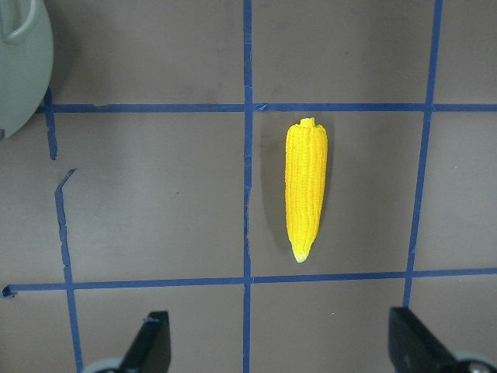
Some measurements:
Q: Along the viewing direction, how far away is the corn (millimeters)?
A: 424 mm
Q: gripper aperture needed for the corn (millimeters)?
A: 47 mm
